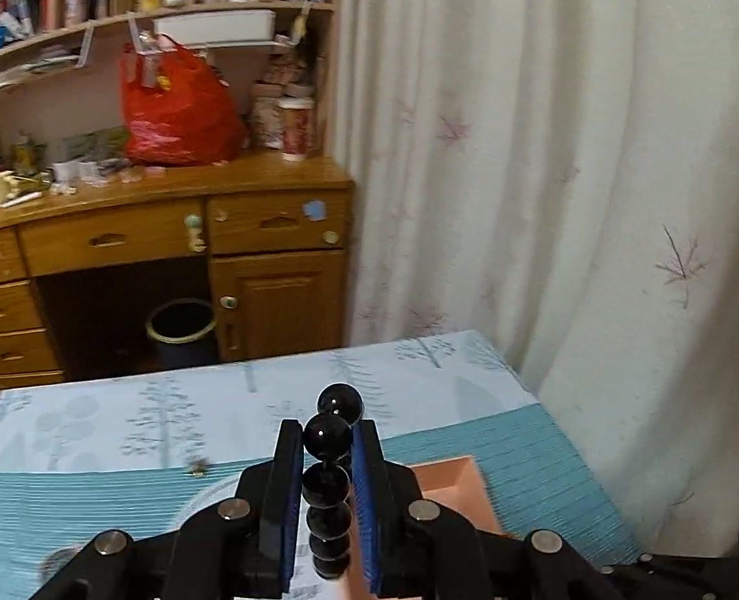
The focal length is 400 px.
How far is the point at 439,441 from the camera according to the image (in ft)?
1.280

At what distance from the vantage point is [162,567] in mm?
57

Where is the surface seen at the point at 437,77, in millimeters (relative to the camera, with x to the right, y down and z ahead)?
(112, -338, 540)

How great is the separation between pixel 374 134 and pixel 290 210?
10.49 inches

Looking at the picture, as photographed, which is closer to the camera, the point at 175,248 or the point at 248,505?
the point at 248,505

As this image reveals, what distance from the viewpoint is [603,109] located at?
1.185ft

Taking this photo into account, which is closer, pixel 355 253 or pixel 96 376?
pixel 355 253

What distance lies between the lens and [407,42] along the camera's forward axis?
0.615m

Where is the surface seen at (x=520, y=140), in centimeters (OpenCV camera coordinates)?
(20.1, -20.9, 47.0)

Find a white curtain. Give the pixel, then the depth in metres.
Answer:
[616, 184], 0.320 metres

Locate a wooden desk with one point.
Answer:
(140, 255)

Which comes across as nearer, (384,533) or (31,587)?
(384,533)

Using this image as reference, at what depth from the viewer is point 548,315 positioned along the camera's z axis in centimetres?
50.1

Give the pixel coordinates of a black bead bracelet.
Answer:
[329,490]

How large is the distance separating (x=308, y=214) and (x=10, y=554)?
0.872 metres

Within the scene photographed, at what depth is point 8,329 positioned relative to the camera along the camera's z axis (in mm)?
770

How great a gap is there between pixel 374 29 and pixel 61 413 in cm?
89.5

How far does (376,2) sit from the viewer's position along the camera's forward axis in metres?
0.704

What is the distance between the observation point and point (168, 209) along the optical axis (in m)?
0.810

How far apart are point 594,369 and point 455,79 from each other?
45.1 centimetres
